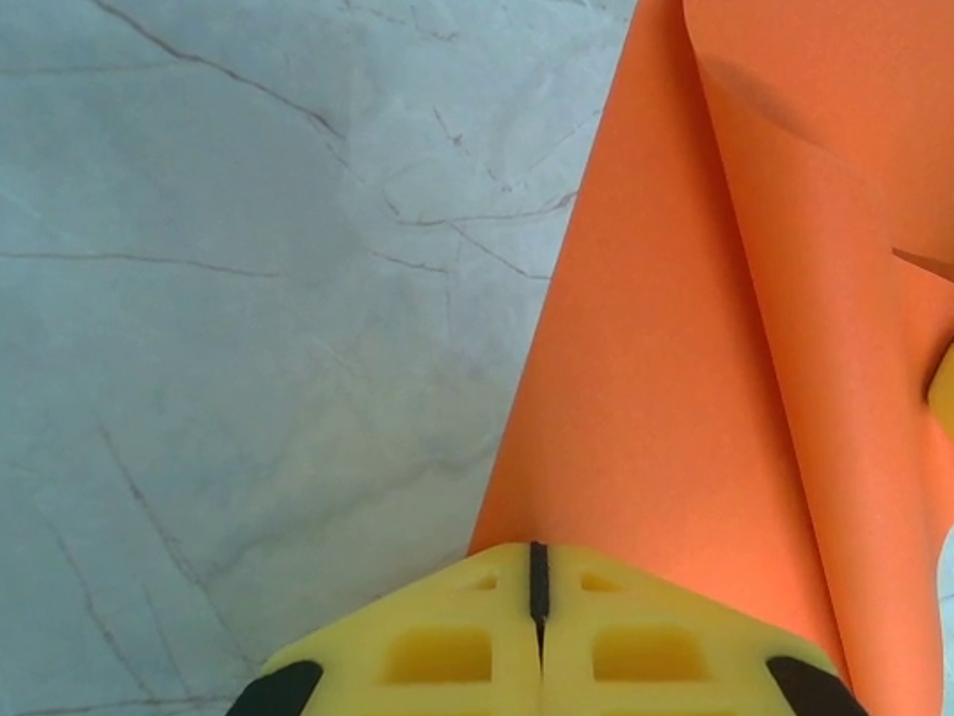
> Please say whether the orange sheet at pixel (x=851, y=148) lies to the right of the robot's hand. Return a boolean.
true
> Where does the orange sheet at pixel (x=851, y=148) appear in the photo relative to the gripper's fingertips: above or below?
Above.
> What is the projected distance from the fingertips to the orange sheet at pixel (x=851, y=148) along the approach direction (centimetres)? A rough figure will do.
About 4 cm.
